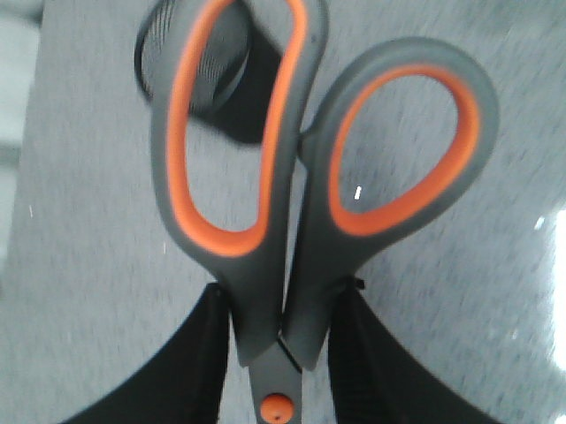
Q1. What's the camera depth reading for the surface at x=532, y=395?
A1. 26.6 cm.

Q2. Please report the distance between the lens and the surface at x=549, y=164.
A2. 28.0 cm.

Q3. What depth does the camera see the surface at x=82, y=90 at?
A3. 44.1 cm.

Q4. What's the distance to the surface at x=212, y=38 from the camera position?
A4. 30.6 cm.

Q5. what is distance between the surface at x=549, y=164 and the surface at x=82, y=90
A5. 41.3 cm.

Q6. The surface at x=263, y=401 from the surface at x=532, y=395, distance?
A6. 22.1 cm.

